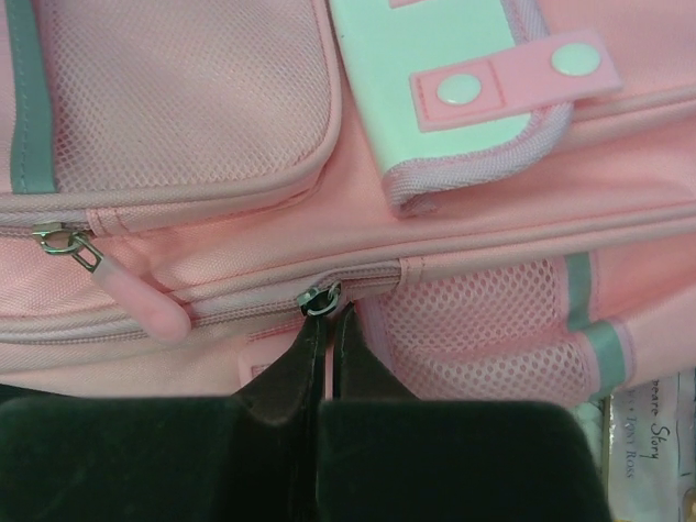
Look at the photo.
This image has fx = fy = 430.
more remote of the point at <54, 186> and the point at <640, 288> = the point at <640, 288>
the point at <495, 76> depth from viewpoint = 122 millimeters
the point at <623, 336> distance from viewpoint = 133 millimeters
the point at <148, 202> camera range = 117 millimeters
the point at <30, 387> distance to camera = 145 millimeters
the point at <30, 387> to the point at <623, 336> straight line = 195 millimeters
